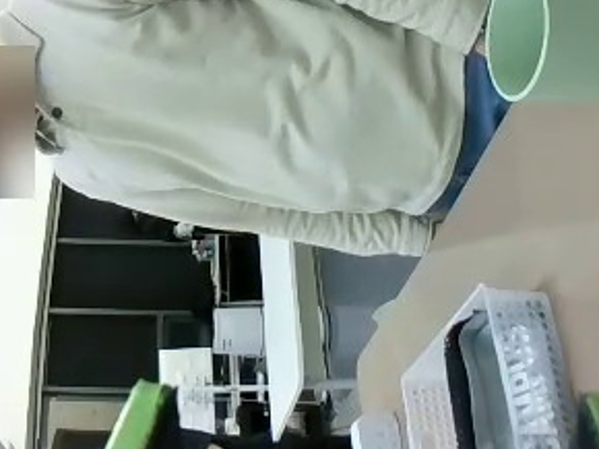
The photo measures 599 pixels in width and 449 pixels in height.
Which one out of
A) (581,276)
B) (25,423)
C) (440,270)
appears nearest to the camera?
(581,276)

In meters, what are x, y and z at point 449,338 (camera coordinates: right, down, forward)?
(0.149, 0.115, 0.728)

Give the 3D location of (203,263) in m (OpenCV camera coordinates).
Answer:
(-0.837, 0.345, 6.445)

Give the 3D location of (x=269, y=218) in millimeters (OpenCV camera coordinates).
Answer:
(-44, -9, 1081)

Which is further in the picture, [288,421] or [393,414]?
[288,421]

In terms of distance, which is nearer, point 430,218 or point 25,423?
point 430,218

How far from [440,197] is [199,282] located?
18.183 feet

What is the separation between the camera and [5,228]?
5.870m

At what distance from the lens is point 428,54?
3.038 feet

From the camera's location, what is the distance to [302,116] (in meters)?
0.916

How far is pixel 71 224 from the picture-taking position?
245.35 inches

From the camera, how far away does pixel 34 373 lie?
18.555 ft

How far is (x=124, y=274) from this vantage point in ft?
20.766

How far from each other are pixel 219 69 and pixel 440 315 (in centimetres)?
43.8

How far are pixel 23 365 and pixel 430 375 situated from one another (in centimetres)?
533.7

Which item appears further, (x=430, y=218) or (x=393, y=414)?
(x=393, y=414)

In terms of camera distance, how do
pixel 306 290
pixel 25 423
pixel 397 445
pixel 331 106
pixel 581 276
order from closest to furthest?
pixel 581 276 < pixel 331 106 < pixel 397 445 < pixel 306 290 < pixel 25 423

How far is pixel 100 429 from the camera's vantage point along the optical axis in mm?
6321

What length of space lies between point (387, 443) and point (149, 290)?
17.671 ft

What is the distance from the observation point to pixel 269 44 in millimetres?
891

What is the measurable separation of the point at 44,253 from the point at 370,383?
508.2 cm

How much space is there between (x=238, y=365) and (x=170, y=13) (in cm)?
445.6

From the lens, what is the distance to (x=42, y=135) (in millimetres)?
938
